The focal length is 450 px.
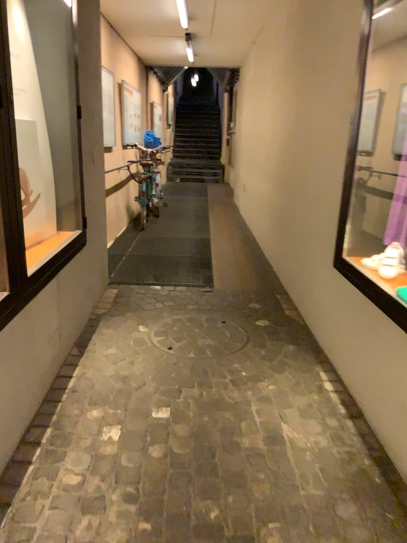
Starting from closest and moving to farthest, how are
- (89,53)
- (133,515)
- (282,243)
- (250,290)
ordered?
(133,515) → (89,53) → (250,290) → (282,243)

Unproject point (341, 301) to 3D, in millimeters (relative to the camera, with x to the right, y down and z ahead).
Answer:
(776, 200, 2531)

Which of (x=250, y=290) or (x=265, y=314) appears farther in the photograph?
(x=250, y=290)

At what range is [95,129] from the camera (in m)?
2.83

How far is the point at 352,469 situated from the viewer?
182 centimetres

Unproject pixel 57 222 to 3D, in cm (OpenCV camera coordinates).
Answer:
(-89, -26, 278)

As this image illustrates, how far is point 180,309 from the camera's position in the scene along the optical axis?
3398mm

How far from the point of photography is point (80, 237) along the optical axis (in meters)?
2.69

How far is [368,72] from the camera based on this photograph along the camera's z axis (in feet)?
7.66

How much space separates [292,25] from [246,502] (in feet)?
12.7

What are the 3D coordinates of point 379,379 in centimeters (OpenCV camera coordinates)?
(78, 50, 200)

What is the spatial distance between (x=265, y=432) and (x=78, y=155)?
197 centimetres

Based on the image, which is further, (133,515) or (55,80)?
(55,80)

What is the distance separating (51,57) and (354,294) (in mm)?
2164

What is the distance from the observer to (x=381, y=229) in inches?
94.7

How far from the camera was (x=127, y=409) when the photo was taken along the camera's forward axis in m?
2.14

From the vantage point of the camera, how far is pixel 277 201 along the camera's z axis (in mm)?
4453

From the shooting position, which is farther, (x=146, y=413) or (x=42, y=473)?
(x=146, y=413)

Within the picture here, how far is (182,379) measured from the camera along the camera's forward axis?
2426 mm

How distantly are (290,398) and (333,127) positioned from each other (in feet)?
5.33

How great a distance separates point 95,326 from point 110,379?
2.36ft

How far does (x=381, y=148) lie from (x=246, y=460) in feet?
5.45

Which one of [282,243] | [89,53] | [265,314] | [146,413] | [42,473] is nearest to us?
[42,473]
